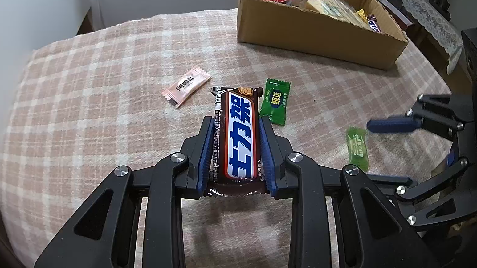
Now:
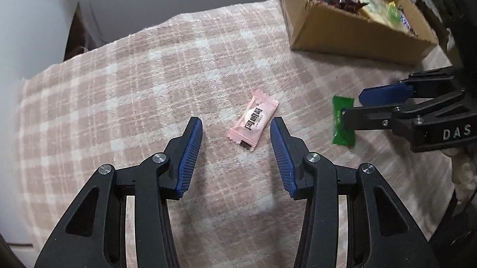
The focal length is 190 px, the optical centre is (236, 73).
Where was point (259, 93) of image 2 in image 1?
[197, 68]
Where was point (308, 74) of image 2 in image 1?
[247, 61]
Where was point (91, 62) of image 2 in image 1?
[87, 40]
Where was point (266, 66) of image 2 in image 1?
[210, 52]
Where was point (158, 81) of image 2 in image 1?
[128, 54]
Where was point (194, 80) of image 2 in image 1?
[151, 55]
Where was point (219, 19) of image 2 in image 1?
[185, 18]
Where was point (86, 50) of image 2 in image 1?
hidden
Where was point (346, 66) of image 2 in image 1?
[293, 59]
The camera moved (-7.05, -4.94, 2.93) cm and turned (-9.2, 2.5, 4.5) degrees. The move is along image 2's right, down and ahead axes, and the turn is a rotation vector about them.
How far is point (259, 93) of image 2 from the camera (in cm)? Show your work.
Match in image 1: (197, 68)
Lens distortion: small
Corrected for the turn = (197, 68) rotated by (9.2, -2.5, -4.5) degrees = (186, 40)
Disparity in x = 186 - 259 = -73 px
Pixels from centre = 186 - 236 = -50 px
Depth = (focal length * move right - pixels from centre * move ahead) / disparity = (190 * (-7.05) - (-50) * 2.93) / (-73) = (-1339.5 - (-146.5)) / (-73) = -1193 / (-73) = 16.3 cm
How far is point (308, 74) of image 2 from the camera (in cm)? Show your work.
Match in image 1: (247, 61)
Lens distortion: small
Corrected for the turn = (247, 61) rotated by (9.2, -2.5, -4.5) degrees = (237, 29)
Disparity in x = 237 - 308 = -71 px
Pixels from centre = 237 - 236 = 1 px
Depth = (focal length * move right - pixels from centre * move ahead) / disparity = (190 * (-7.05) - 1 * 2.93) / (-71) = (-1339.5 - 2.93) / (-71) = -1342.43 / (-71) = 18.9 cm
